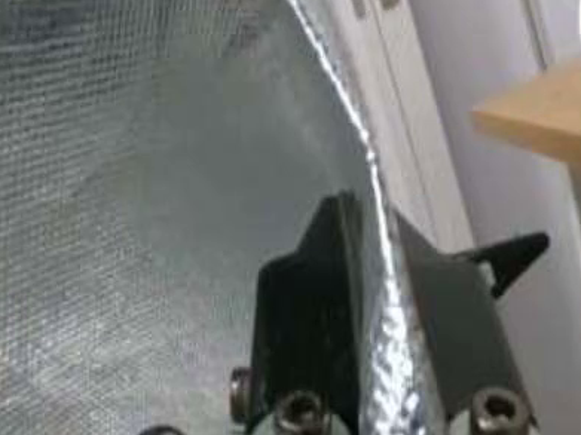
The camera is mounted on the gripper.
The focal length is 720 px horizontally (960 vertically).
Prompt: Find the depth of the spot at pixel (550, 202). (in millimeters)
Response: Roughly 1257 mm.

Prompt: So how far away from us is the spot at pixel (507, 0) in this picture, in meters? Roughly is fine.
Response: The camera is 1.20 m from the spot at pixel (507, 0).

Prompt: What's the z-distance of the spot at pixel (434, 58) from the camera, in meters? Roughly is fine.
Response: Estimated at 1.23 m.

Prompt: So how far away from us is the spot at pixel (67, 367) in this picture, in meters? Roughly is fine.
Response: Somewhere near 0.17 m.

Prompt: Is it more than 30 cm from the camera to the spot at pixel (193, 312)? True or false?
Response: False.

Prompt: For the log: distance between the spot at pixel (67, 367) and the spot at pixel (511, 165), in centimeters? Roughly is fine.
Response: That's roughly 117 cm.

